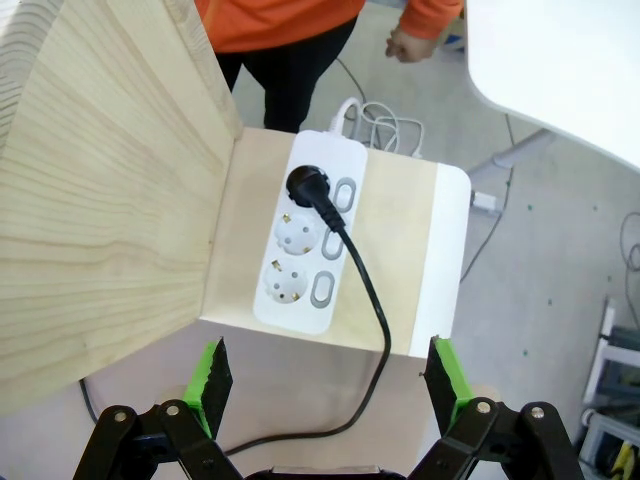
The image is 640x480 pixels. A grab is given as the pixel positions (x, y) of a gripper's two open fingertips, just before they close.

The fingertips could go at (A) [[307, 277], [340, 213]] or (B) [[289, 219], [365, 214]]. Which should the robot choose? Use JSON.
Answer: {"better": "B", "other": "too_narrow"}

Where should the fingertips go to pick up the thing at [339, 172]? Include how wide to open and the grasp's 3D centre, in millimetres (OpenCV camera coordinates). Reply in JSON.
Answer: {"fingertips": [[288, 250], [359, 240]], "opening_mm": 66, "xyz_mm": [3, -3, 333]}

